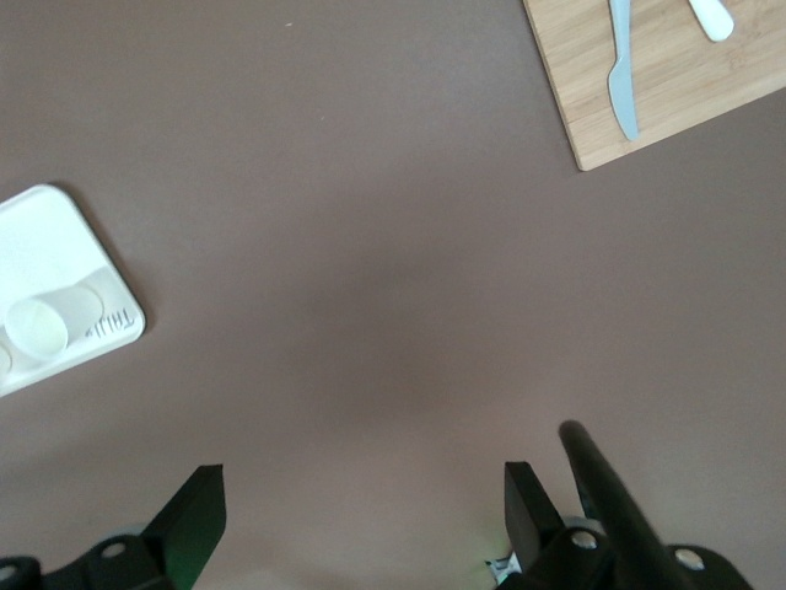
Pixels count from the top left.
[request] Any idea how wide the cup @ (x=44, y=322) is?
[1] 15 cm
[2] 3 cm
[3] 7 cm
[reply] 3
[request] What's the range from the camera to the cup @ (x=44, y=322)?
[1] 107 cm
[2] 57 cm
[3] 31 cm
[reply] 2
